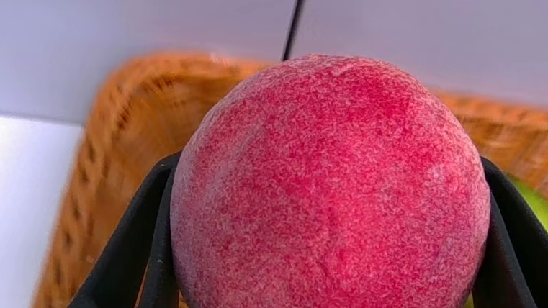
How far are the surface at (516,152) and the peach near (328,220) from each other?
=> Roughly 21.2 cm
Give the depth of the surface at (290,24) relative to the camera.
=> Roughly 22.2 cm
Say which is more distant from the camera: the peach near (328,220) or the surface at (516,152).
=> The surface at (516,152)
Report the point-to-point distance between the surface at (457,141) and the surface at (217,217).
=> Roughly 5.2 cm
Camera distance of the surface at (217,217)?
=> Roughly 9.0 cm
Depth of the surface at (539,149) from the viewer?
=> Roughly 25.3 cm
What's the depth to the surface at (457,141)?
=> Roughly 9.8 cm
